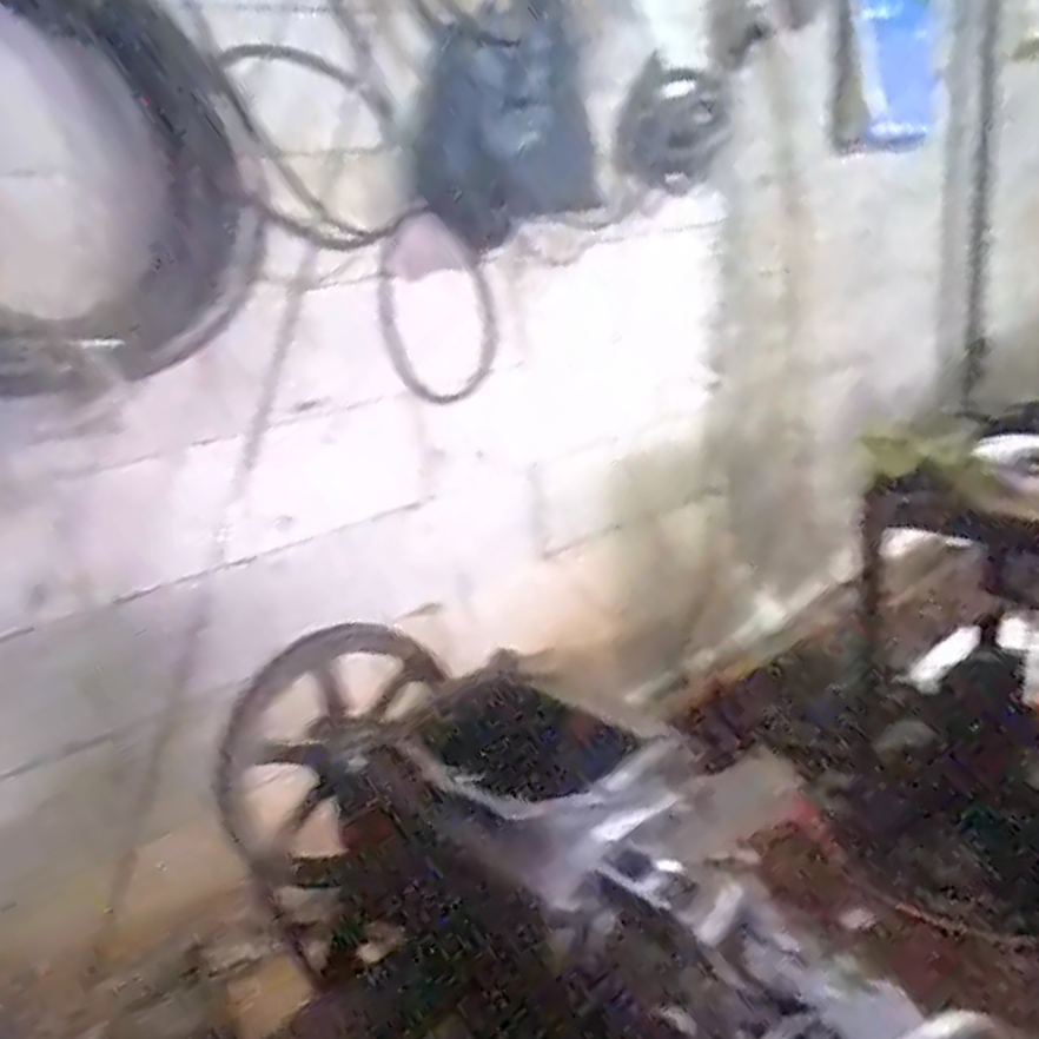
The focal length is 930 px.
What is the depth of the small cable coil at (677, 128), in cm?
177.5
